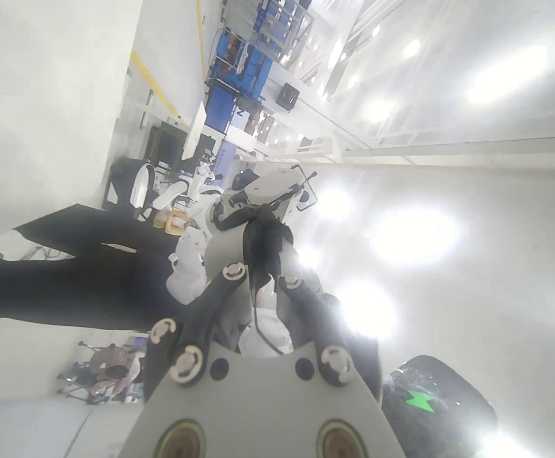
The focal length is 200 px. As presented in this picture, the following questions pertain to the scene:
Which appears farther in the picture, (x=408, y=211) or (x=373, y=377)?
(x=408, y=211)

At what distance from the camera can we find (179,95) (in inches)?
129.24

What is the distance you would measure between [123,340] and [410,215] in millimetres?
6550

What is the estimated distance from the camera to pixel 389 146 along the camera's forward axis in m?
5.456

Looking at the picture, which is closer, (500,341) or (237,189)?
(237,189)

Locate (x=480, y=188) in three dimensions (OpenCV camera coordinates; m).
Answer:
(3.710, -0.738, 3.825)

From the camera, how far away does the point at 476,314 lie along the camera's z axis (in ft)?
12.114

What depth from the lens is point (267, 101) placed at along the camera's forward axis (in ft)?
17.051

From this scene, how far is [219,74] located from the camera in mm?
4616

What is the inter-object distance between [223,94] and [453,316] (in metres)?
6.954

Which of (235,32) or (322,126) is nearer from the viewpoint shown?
(235,32)

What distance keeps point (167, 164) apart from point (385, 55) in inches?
254.51

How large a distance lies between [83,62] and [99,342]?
4.323m

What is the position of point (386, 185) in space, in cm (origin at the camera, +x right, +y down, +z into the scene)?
(287.4, -117.2, 538.8)

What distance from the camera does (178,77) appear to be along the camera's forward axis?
2.950m

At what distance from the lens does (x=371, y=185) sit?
575.4 cm

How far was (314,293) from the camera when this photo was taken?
0.090 meters

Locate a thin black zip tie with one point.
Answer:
(256, 314)
